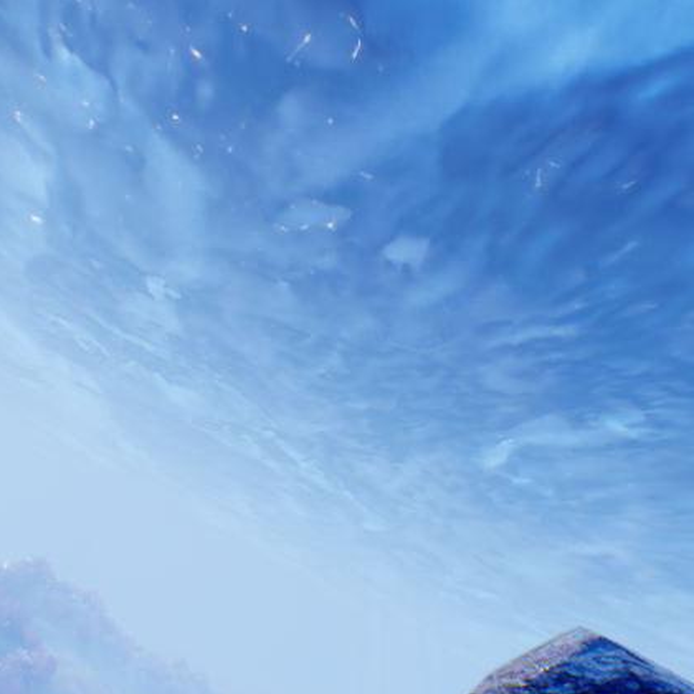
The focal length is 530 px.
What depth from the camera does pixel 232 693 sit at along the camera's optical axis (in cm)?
3818

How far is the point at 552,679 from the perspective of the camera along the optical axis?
2.87 meters

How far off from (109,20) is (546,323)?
435 inches

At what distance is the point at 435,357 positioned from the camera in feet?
50.6

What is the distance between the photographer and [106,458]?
56.1 m

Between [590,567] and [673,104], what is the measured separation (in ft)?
74.2

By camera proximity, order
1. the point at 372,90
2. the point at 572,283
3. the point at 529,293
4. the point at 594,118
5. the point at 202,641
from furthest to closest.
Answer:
1. the point at 202,641
2. the point at 529,293
3. the point at 572,283
4. the point at 372,90
5. the point at 594,118

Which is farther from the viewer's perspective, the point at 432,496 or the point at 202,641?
the point at 202,641

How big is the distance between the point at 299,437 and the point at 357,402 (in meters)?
6.87

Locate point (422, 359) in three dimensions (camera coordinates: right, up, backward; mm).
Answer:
(2276, -410, -15774)

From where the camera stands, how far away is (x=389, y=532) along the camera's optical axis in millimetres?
33966

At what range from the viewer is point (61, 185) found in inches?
642

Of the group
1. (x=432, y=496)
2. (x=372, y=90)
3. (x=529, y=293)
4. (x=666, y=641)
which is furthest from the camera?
(x=666, y=641)

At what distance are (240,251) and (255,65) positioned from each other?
5.85m

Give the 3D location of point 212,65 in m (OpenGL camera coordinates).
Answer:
(-2.58, 5.40, -10.52)

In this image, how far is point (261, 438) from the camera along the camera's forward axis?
28596 millimetres

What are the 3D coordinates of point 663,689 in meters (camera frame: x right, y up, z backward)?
(1.74, -1.88, -2.77)

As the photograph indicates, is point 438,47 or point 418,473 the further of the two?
point 418,473

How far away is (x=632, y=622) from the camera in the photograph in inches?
1119

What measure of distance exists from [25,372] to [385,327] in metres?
33.5

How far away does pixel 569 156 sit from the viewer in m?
8.91

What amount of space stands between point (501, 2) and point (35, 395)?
46.5 metres

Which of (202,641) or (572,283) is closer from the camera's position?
(572,283)
